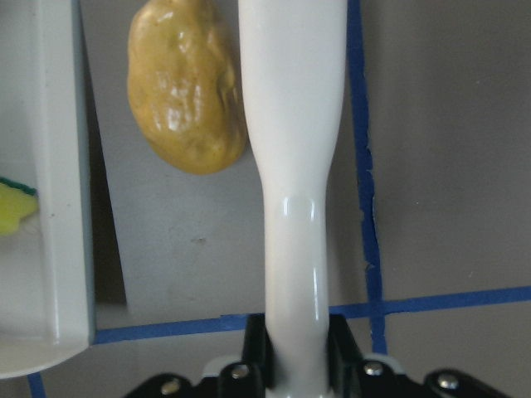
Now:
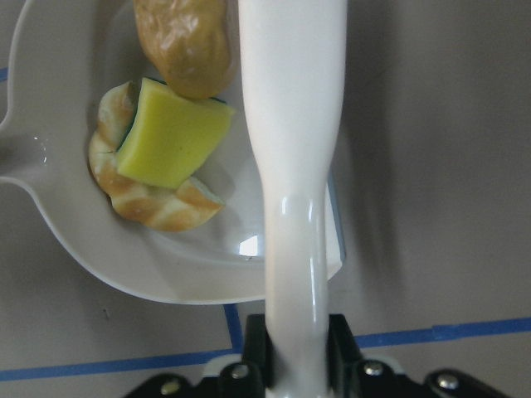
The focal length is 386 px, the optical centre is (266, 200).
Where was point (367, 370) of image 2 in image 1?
on the gripper
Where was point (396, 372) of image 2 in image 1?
on the gripper
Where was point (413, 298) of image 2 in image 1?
[196, 291]
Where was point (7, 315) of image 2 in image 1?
out of view
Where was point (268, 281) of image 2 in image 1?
moved
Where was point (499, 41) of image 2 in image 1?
hidden
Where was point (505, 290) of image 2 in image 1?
hidden
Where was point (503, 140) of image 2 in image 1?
hidden
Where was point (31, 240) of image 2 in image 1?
out of view
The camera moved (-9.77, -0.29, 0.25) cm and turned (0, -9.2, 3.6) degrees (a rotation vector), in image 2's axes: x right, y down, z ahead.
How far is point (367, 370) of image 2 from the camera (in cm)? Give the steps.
Match in image 1: it moves with the camera, so can't triangulate
Estimated depth: about 11.3 cm
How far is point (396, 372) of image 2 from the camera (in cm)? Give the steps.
Match in image 1: it moves with the camera, so can't triangulate
Estimated depth: about 11.3 cm
